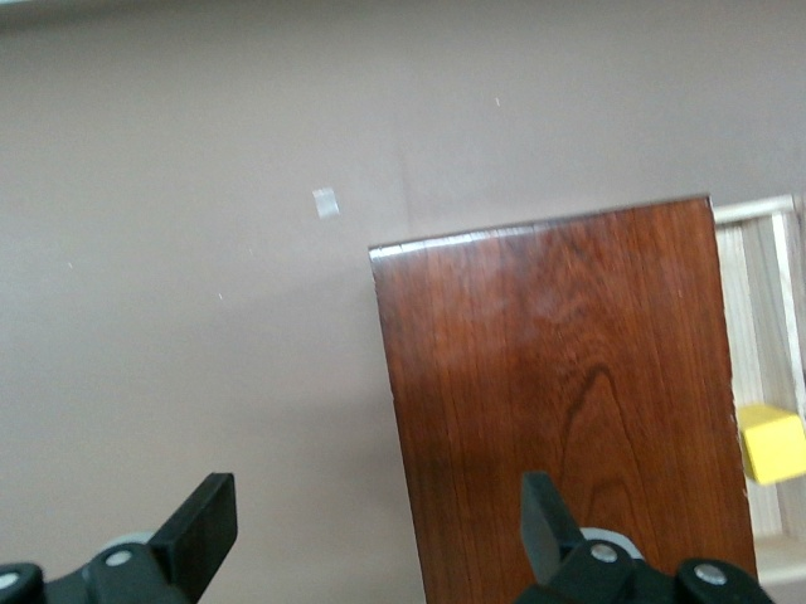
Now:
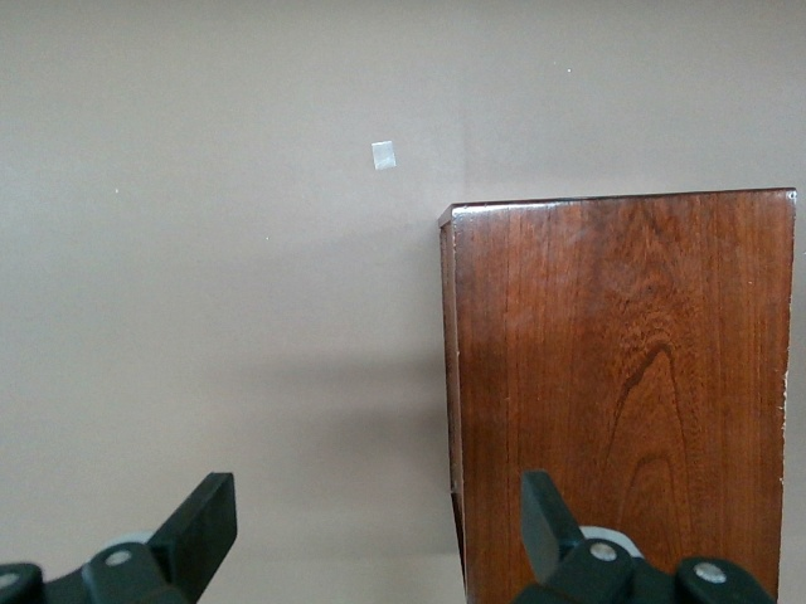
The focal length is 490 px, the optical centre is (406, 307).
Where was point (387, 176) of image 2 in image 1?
[331, 223]
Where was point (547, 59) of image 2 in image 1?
[474, 93]
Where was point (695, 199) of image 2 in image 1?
[611, 217]
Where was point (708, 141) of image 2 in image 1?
[644, 154]
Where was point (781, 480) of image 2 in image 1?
[744, 492]
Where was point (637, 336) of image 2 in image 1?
[573, 360]
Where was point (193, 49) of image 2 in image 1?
[133, 122]
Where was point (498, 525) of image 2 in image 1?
[456, 570]
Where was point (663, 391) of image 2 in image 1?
[607, 414]
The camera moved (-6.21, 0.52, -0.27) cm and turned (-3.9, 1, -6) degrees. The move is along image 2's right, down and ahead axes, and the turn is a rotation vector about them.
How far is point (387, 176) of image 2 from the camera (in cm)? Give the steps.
In image 1: (331, 223)
Lens distortion: small
With the camera's turn undone = (331, 223) rotated by (3.9, -1, 6) degrees = (332, 180)
Parallax in x = 332 - 387 = -55 px
Pixels from centre = 332 - 406 = -74 px
Depth = (focal length * move right - pixels from centre * move ahead) / parallax = (490 * (-6.21) - (-74) * (-0.27)) / (-55) = (-3042.9 - 19.98) / (-55) = -3062.88 / (-55) = 55.7 cm
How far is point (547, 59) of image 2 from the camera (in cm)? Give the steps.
In image 1: (474, 93)
Lens distortion: small
With the camera's turn undone = (474, 93) rotated by (3.9, -1, 6) degrees = (492, 61)
Parallax in x = 492 - 547 = -55 px
Pixels from centre = 492 - 406 = 86 px
Depth = (focal length * move right - pixels from centre * move ahead) / parallax = (490 * (-6.21) - 86 * (-0.27)) / (-55) = (-3042.9 - (-23.22)) / (-55) = -3019.68 / (-55) = 54.9 cm
